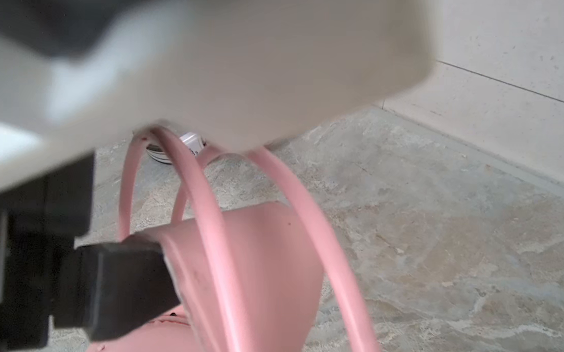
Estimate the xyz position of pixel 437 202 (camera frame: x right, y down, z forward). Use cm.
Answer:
(17.9, 3.3, 41.1)

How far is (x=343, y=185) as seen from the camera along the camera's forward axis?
0.436m

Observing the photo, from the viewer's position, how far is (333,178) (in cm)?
44.5

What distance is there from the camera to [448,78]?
475 millimetres

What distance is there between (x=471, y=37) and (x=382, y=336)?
33.5 cm

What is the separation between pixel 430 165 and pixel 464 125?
84 millimetres

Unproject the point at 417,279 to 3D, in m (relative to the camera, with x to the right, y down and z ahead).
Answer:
(0.137, 0.101, 0.346)

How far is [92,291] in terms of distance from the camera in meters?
0.077

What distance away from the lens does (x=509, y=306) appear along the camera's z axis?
323mm

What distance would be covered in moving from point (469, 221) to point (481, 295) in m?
0.085

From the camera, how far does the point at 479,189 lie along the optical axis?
1.378 feet

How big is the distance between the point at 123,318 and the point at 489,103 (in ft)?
1.612

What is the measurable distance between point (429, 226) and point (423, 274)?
0.196ft

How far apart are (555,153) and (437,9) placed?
210mm

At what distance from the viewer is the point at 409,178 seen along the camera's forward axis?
0.438 metres

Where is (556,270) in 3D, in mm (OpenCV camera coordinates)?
(271, 90, 347)

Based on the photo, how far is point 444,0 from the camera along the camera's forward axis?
43.8cm

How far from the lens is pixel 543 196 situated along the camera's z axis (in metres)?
0.409
